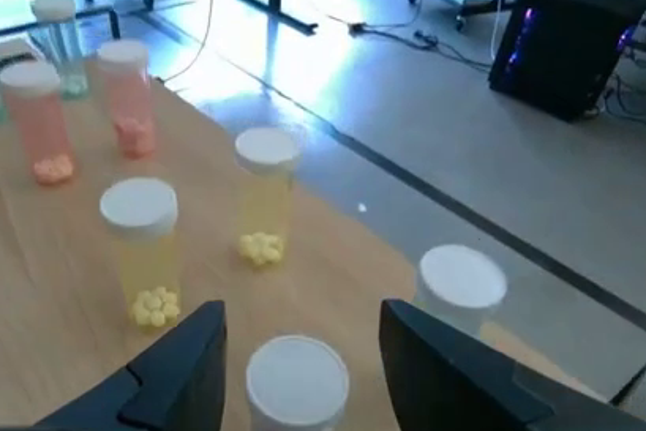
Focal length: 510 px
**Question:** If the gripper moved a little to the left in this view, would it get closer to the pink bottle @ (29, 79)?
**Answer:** Yes

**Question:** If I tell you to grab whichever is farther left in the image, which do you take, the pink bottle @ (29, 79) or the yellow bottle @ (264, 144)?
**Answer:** The pink bottle

